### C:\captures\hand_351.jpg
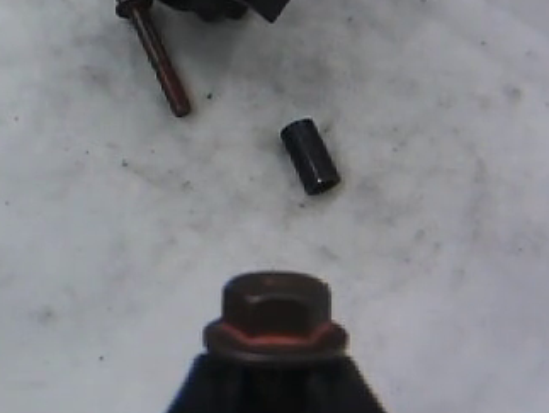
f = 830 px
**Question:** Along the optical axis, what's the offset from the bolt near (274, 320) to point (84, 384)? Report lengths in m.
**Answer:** about 0.272 meters

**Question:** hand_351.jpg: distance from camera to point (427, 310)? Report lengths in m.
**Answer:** about 0.387 meters

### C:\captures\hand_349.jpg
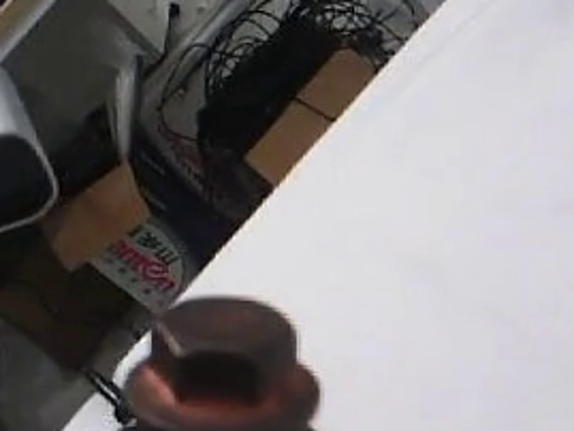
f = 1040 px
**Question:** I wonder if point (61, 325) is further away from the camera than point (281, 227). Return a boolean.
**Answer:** true

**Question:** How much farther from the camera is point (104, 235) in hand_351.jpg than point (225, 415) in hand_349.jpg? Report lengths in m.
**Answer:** 0.301 meters

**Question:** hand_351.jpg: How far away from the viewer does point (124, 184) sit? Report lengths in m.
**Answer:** about 0.416 meters

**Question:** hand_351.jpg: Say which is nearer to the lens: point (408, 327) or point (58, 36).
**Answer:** point (408, 327)

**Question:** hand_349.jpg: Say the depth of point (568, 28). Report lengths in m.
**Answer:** about 0.628 meters

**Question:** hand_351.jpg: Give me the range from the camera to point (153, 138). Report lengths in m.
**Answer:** about 0.422 meters

